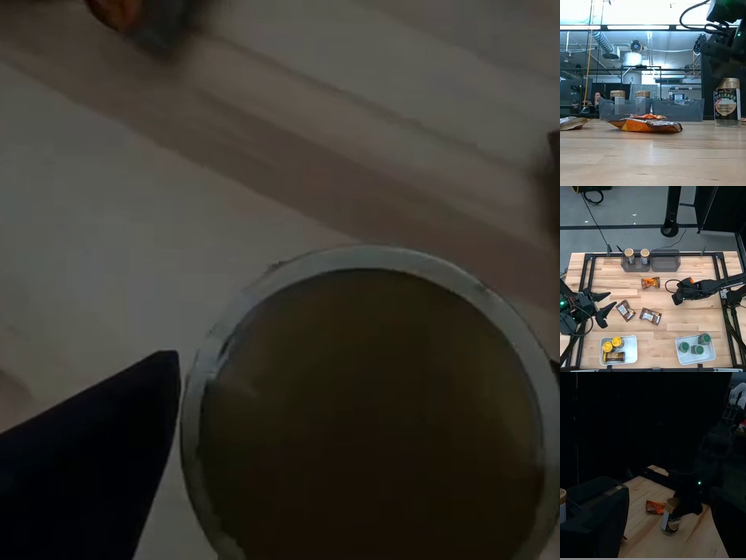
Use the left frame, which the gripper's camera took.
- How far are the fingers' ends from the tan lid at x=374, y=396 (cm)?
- Measured from the fingertips, the tan lid at x=374, y=396 is 3.0 cm away.
